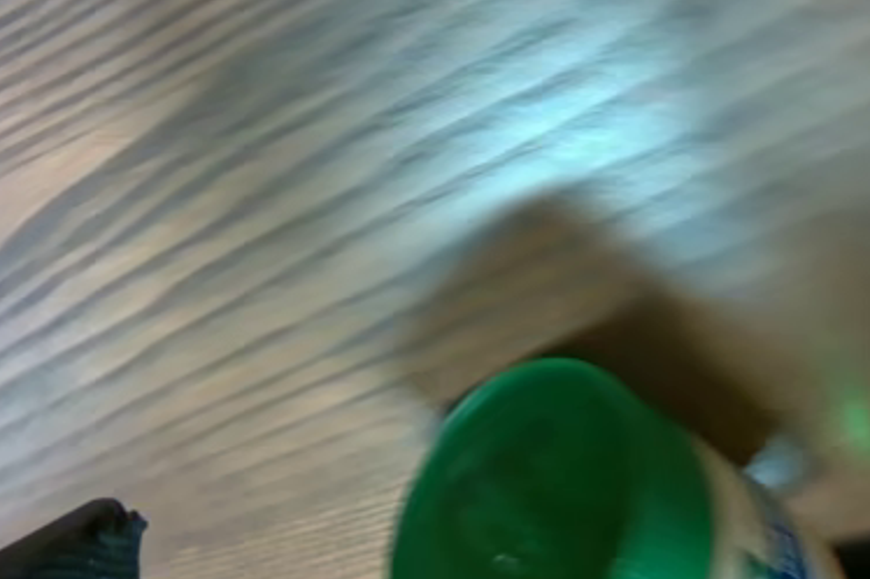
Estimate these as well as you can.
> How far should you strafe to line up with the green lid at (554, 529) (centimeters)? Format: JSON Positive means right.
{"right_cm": 0.3}
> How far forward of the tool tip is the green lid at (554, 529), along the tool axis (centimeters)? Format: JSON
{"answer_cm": 3.0}
